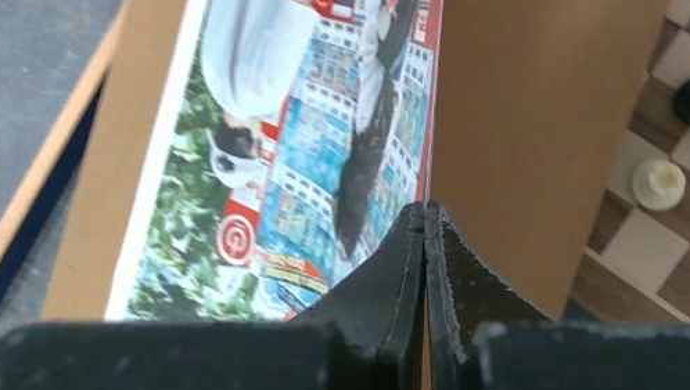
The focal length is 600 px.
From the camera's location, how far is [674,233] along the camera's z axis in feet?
0.89

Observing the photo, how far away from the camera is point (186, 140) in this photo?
368 mm

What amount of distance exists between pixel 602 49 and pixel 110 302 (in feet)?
1.06

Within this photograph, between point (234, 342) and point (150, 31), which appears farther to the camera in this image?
point (150, 31)

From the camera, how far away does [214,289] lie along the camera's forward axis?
1.196 ft

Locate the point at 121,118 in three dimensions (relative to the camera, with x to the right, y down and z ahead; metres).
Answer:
(-0.136, -0.048, 0.388)

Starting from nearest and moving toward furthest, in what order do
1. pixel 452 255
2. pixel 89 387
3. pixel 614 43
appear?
pixel 89 387, pixel 452 255, pixel 614 43

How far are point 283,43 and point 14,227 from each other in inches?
8.87

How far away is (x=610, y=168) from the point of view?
26.3cm

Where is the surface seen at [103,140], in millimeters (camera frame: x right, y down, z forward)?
(-148, -35, 394)

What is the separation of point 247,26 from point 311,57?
0.05m

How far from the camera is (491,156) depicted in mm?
288

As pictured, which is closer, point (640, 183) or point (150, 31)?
point (640, 183)

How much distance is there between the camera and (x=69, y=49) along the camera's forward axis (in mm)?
442

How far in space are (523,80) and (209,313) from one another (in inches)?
8.74

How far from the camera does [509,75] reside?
0.28 m

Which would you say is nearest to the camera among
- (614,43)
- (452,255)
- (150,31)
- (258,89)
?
(452,255)

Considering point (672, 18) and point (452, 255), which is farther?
point (672, 18)

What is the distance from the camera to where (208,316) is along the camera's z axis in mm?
368

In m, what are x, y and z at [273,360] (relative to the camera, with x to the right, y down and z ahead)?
(-0.004, 0.009, 0.034)

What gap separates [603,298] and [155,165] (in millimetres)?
266

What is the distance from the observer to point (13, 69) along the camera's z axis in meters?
0.46

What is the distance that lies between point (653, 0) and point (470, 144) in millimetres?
109
